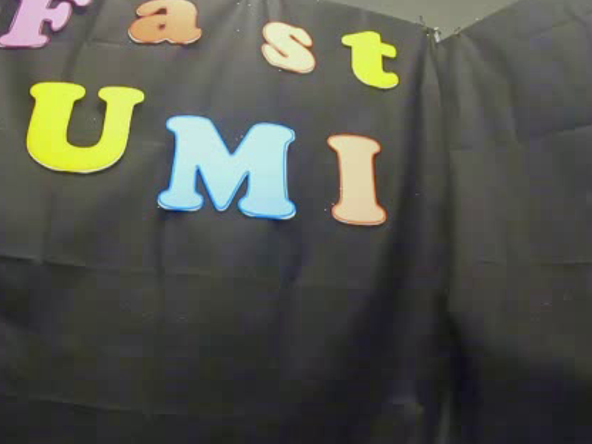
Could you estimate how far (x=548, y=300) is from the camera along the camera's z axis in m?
1.026

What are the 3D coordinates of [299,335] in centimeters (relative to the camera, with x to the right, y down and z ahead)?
(1.8, 33.4, 119.0)

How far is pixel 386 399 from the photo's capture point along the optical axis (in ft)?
4.043

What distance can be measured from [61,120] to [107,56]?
0.875ft

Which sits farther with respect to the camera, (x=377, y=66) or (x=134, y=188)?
(x=377, y=66)

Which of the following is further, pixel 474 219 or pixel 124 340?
pixel 474 219

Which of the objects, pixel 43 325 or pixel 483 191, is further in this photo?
pixel 483 191

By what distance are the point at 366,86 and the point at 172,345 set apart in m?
1.048

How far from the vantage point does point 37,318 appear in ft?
3.230

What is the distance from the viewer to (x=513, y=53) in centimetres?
135.6

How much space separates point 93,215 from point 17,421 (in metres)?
0.651

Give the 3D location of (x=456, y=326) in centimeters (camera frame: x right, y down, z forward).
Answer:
(46.6, 31.4, 123.9)

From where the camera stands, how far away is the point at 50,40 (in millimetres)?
1139

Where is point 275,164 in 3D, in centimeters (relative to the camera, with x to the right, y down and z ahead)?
(-5.1, -17.8, 125.9)

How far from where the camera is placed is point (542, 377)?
0.959 metres

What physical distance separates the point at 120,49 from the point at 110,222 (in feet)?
1.960

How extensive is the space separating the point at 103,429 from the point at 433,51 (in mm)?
1702

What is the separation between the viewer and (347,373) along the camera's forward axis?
1216mm

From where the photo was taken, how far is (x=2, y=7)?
1108 millimetres

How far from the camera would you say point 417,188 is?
1369 mm

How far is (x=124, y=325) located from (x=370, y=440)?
0.800 metres
